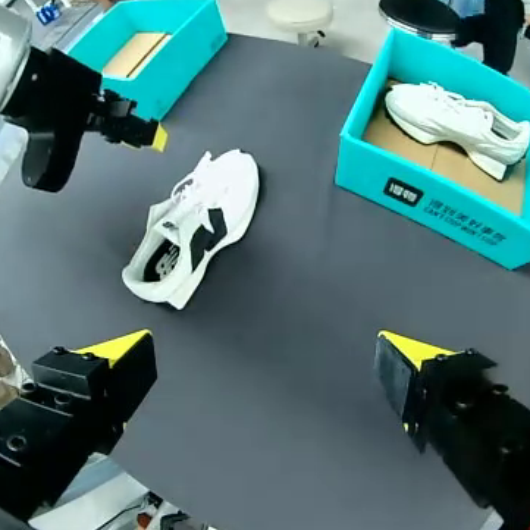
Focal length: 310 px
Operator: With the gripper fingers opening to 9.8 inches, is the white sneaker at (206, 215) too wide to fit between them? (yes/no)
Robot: no
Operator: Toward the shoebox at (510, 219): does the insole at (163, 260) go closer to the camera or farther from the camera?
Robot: closer
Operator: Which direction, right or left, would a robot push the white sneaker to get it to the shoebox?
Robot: right
